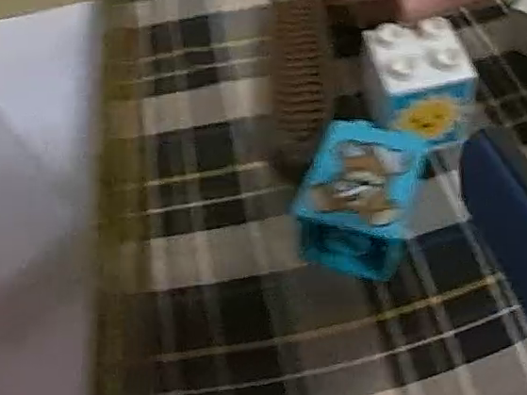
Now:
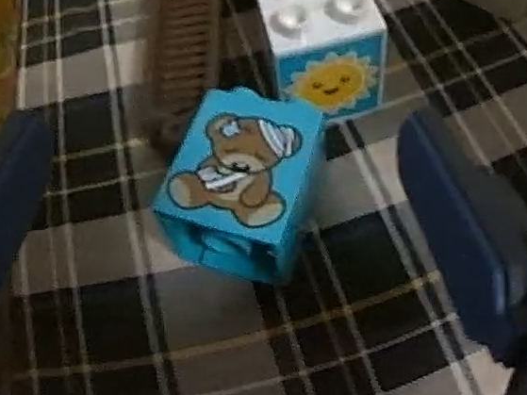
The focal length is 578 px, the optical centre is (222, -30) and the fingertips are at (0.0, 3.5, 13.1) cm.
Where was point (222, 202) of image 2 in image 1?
[350, 207]
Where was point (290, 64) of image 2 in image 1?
[398, 102]
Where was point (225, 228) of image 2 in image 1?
[354, 227]
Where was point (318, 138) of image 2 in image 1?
[420, 161]
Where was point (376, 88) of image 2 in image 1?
[461, 124]
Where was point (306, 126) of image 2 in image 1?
[414, 151]
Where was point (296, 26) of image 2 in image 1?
[406, 72]
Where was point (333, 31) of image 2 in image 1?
[435, 77]
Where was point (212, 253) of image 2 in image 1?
[330, 253]
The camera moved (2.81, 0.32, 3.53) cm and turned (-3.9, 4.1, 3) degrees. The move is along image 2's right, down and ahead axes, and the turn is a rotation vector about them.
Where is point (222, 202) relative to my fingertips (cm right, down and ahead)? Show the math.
In image 1: (350, 207)
Lens distortion: too large to triangulate
Estimated depth: about 12.0 cm
Right of the camera: about 0.0 cm
Down from the camera: about 5.1 cm
From the fingertips = (right, down, depth) - fingertips = (0.0, 5.1, 12.0) - (0.0, 3.5, 13.1) = (0.0, 1.6, -1.1) cm
Would closing now pinch that exact spot? maybe
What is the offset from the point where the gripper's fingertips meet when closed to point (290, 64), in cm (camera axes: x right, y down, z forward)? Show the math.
In image 1: (398, 102)
Lens distortion: too large to triangulate
Estimated depth: about 14.6 cm
Right of the camera = (x - centre x) * depth / focal length = (290 - 222) * 14.6 / 578 = 1.7 cm
Down from the camera = (y - centre y) * depth / focal length = (64 - (-30)) * 14.6 / 578 = 2.4 cm
From the fingertips = (right, down, depth) - fingertips = (1.7, 2.4, 14.6) - (0.0, 3.5, 13.1) = (1.7, -1.1, 1.5) cm
Would closing now pinch that exact spot? no
